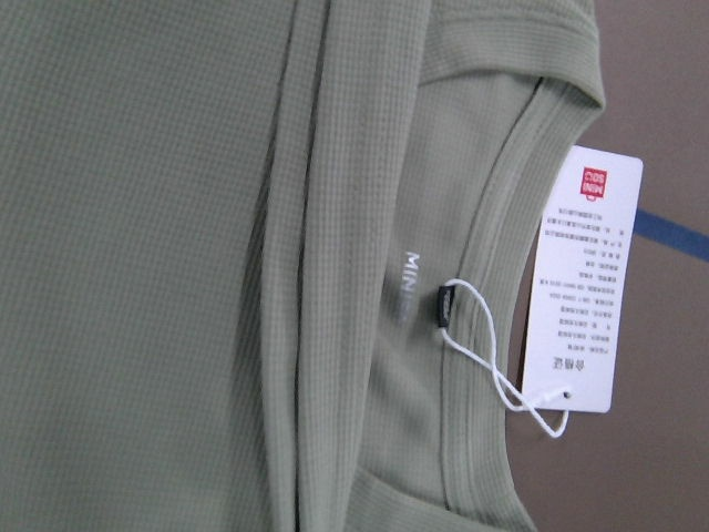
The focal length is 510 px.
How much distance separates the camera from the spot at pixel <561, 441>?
about 19.7 cm
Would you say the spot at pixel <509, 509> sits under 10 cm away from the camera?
no
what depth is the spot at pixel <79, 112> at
about 15.1 cm
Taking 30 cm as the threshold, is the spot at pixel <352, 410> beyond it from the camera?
no
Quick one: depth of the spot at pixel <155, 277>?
about 15.9 cm
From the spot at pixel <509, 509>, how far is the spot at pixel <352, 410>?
about 7.1 cm
